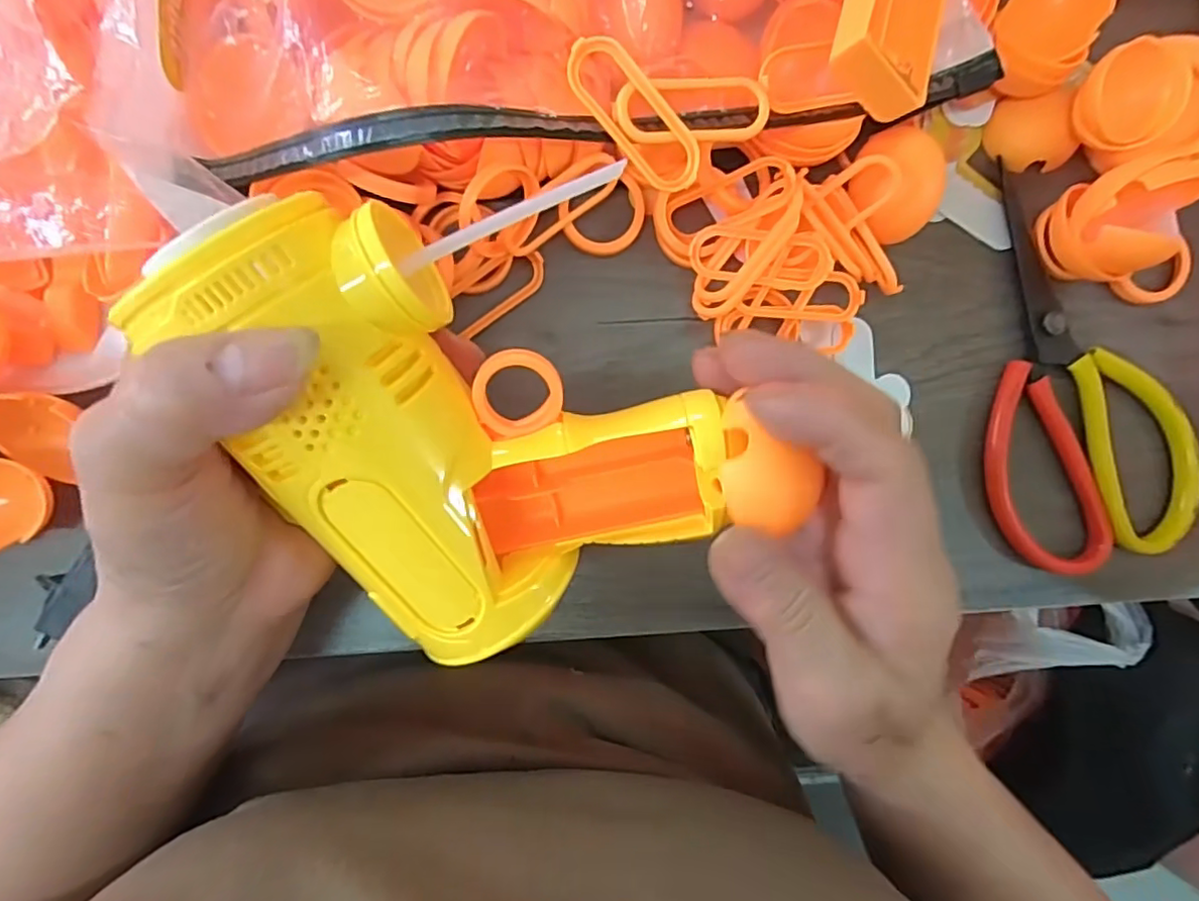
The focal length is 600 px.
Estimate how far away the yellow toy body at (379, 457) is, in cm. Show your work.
Edges: (184, 233), (562, 599)
True size ≈ 13.2 cm
Size in the image = sqrt((562 - 184)^2 + (599 - 233)^2) = 526 px
Depth = focal length * true size / size in the image = 600 * 13.2 / 526 = 15.1 cm
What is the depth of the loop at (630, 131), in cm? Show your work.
Edges: (576, 40), (691, 185)
True size ≈ 6.1 cm
Size in the image = sqrt((691 - 576)^2 + (185 - 40)^2) = 185 px
Depth = focal length * true size / size in the image = 600 * 6.1 / 185 = 19.8 cm
